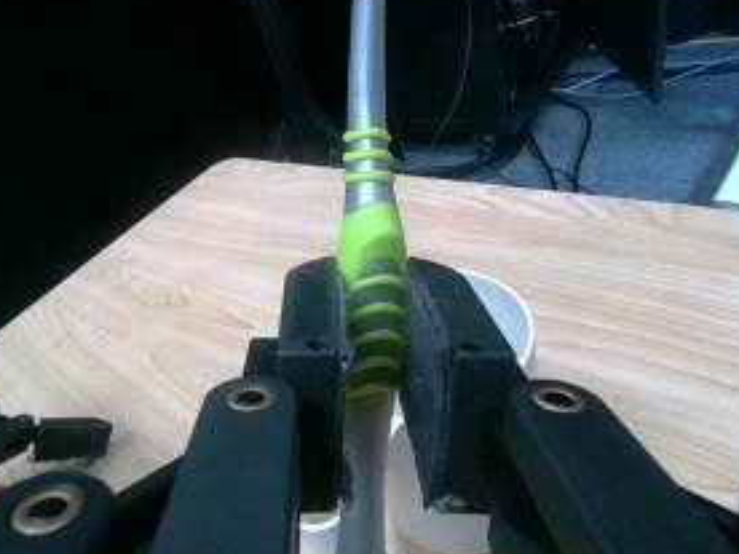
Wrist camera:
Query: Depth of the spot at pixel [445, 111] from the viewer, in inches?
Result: Around 65.6 in.
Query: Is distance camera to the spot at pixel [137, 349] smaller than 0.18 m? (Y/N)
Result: N
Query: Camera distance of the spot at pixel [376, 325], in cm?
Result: 9.6 cm.
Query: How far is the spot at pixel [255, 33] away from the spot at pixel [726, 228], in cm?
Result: Approximately 135.3 cm.
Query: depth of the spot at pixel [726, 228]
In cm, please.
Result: I'd estimate 36.0 cm.
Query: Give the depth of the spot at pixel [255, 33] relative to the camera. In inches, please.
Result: It's 57.8 in away.
